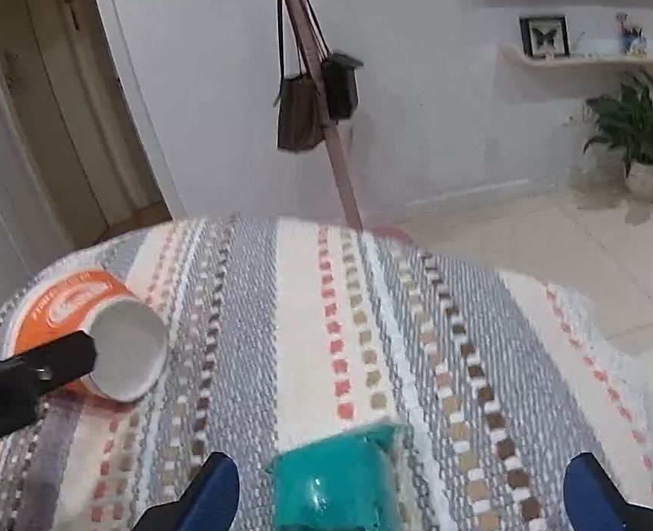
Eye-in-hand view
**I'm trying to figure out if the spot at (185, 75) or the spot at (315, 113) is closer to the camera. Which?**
spot at (315, 113)

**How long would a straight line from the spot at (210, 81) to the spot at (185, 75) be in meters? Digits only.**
0.10

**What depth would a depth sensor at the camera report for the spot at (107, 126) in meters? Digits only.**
2.97

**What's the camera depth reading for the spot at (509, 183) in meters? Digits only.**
1.81

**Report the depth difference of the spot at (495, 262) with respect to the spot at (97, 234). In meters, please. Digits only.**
-1.56

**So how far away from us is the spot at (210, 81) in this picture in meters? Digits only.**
1.60

